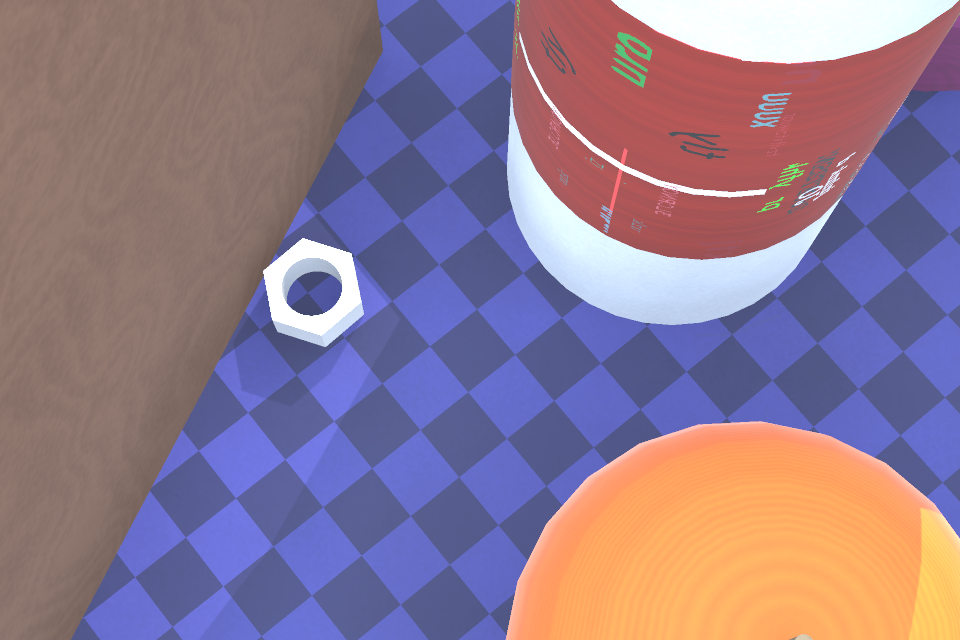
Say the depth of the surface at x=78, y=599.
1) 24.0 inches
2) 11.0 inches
2
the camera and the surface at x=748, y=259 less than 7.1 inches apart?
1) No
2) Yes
1
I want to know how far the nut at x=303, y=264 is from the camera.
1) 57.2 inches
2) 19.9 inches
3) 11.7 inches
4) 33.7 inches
3
